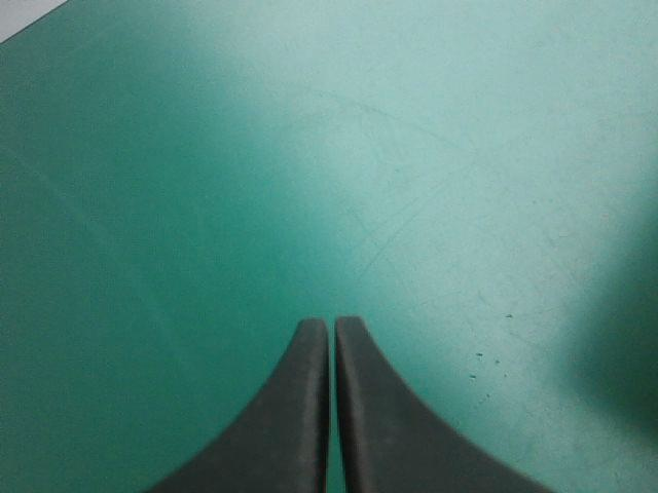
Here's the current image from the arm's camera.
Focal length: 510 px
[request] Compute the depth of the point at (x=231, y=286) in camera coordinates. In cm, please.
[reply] about 36.1 cm
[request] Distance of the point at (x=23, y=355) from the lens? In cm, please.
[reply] about 37.9 cm
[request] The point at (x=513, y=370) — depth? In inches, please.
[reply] about 12.2 in
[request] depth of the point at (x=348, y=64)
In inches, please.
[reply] about 15.4 in
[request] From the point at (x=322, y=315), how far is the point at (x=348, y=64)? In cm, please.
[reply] about 19.2 cm
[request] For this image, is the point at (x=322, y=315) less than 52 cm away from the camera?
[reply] yes
